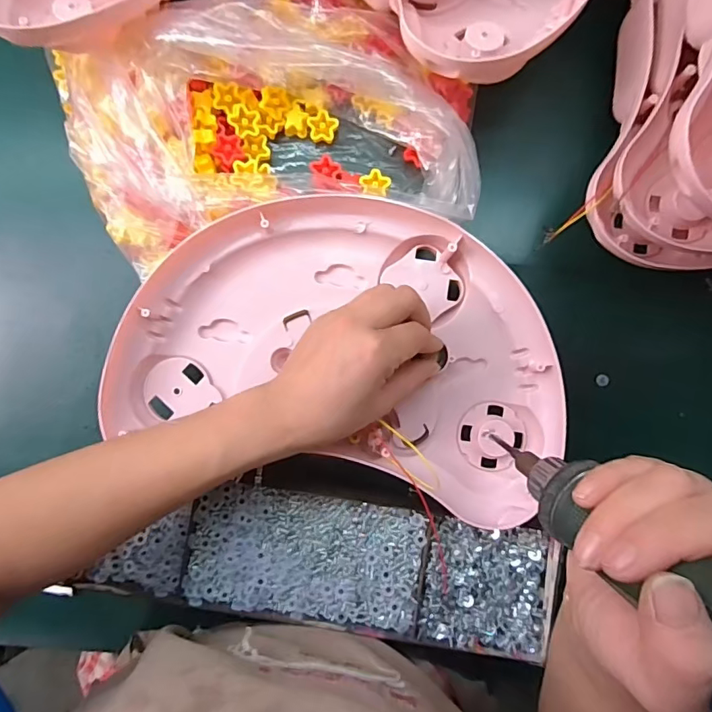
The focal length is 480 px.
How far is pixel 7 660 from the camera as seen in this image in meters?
0.765

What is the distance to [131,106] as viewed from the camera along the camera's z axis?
1.189 ft

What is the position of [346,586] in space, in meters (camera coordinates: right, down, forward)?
(-0.007, 0.182, 0.382)

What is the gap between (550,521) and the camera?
0.745ft

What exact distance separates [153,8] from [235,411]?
31.7cm

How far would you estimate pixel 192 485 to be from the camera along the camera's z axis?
29.7 centimetres

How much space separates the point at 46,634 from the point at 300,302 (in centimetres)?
34.9

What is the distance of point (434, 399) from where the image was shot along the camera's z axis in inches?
15.23

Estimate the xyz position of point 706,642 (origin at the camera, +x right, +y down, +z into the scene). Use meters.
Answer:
(0.112, 0.091, 0.155)

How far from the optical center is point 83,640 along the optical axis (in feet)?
1.358

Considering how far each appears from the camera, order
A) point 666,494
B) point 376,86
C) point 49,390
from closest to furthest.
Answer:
point 666,494, point 376,86, point 49,390

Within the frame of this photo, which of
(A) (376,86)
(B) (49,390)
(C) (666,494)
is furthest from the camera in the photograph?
(B) (49,390)

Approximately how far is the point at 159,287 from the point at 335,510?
219mm

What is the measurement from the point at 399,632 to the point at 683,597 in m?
0.270

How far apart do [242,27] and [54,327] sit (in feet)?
0.972

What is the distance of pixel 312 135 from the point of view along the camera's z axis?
423mm

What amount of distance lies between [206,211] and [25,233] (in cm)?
19.1

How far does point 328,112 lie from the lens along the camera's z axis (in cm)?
42.1

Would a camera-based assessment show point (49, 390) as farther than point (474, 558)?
Yes

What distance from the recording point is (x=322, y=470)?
0.554 metres

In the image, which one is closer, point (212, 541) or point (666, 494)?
point (666, 494)

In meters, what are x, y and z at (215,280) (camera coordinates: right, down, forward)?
(-0.112, -0.060, 0.385)
